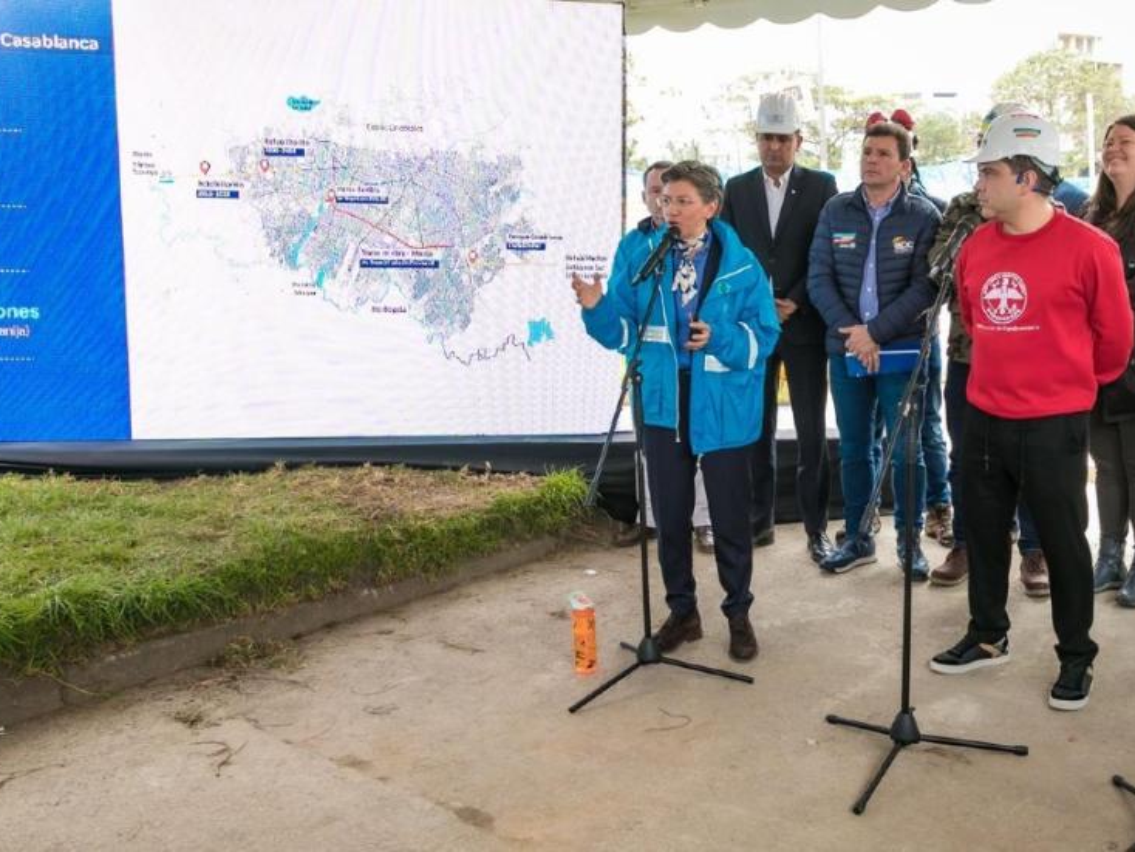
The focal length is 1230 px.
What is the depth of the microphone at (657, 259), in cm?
390.4
